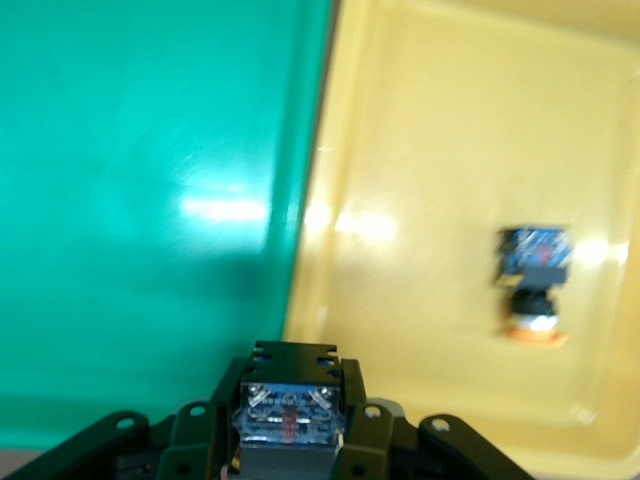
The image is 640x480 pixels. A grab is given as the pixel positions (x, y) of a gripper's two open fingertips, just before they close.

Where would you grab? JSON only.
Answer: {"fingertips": [[523, 219], [525, 346]]}

